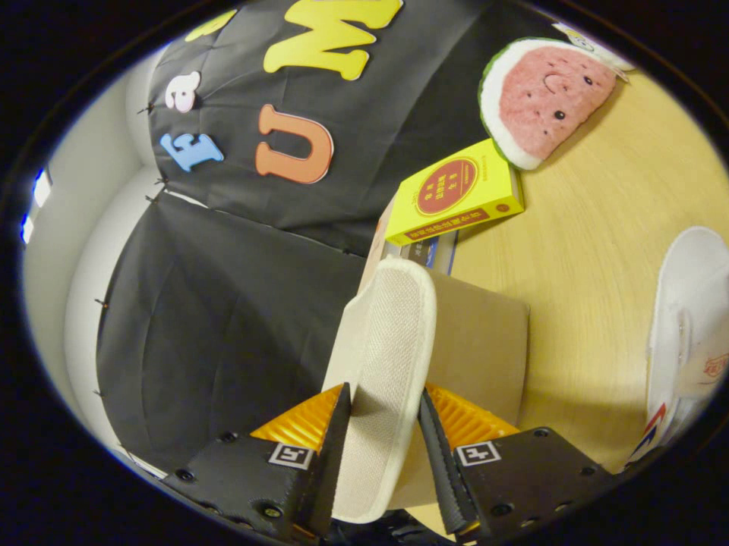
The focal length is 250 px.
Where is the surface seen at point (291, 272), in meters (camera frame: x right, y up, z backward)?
(-0.319, 0.003, -1.032)

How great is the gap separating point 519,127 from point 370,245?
34.18 inches

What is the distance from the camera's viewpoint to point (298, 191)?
2.905 feet

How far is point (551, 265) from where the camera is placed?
203 mm

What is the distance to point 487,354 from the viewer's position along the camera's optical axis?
6.17 inches

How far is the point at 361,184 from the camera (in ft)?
2.56

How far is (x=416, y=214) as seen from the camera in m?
0.42

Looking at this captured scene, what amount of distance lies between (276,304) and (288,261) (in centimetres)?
22.1

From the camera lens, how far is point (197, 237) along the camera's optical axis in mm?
1010

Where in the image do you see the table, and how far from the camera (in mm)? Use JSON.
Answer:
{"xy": [594, 243], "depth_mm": 150}

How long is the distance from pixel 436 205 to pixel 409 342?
32.2 cm

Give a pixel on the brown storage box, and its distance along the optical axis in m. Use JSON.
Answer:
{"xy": [484, 341], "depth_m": 0.159}

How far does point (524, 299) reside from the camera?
22.8 centimetres

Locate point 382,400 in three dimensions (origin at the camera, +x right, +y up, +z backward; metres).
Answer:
(0.008, -0.080, -0.116)

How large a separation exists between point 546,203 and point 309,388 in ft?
3.44

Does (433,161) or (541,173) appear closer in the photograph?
(541,173)

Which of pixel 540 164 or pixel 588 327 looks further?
pixel 540 164

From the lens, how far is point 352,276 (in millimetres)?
1060

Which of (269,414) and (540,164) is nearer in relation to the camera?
(540,164)
